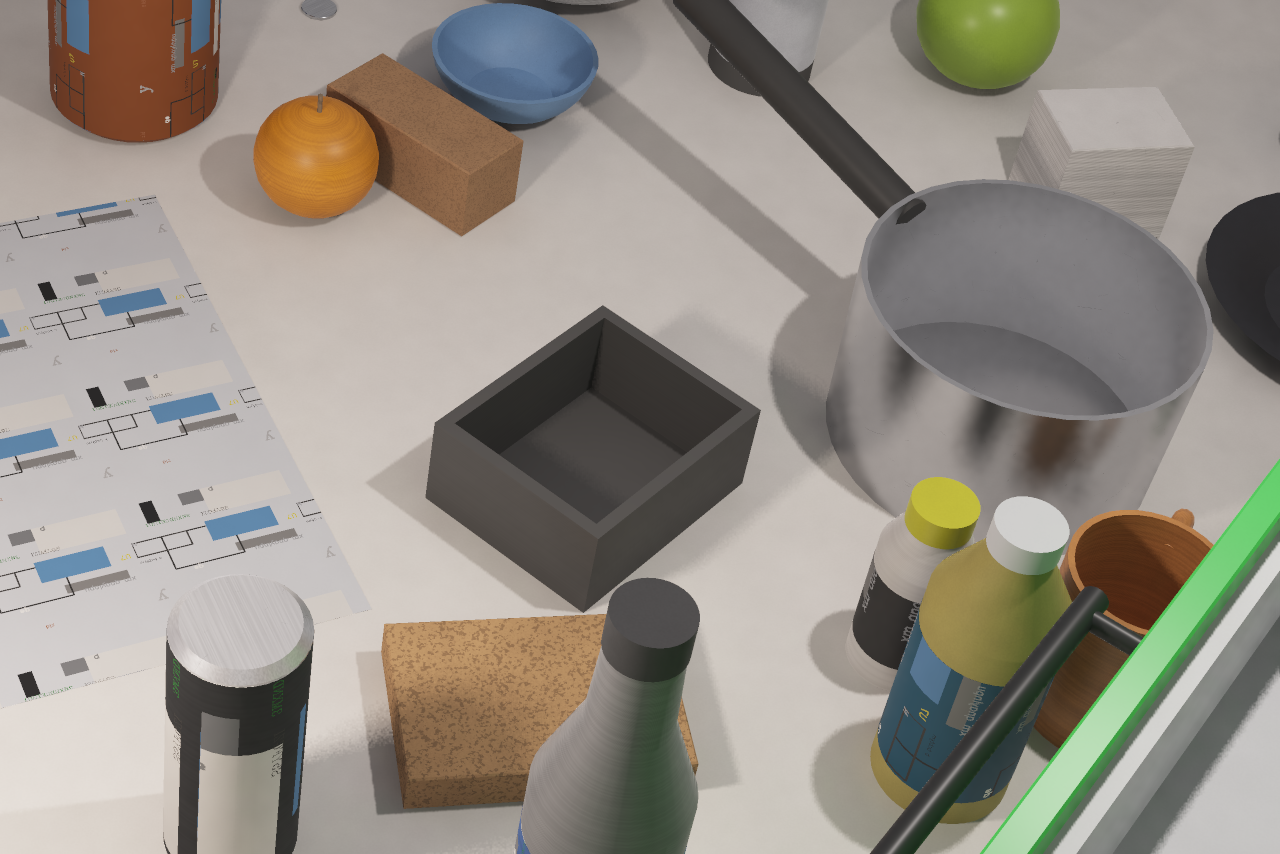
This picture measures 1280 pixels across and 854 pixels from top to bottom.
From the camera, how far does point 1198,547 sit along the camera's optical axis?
3.447 feet

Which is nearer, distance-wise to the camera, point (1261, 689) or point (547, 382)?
point (1261, 689)

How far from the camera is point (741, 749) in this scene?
1038mm

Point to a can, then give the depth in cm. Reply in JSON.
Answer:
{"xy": [235, 717], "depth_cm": 87.0}

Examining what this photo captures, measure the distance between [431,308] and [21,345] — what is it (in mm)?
201

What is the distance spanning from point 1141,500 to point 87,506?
1.645ft

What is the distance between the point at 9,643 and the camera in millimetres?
1019

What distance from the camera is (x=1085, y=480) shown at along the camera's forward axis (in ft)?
3.646

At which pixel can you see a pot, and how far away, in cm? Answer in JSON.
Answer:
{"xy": [991, 324], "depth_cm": 125.7}

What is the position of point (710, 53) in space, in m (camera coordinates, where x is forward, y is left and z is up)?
(1.389, -0.041, 0.215)

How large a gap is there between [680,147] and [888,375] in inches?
10.77

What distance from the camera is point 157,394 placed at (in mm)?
1137

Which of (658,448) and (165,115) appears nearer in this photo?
(658,448)

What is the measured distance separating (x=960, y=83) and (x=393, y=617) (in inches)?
20.98

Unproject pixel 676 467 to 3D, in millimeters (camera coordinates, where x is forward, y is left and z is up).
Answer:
(1084, -16, -18)

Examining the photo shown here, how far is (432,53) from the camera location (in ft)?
4.465

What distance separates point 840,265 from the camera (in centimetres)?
128.1

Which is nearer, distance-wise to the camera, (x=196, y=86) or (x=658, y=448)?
(x=658, y=448)

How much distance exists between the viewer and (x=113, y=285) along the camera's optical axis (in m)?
1.186
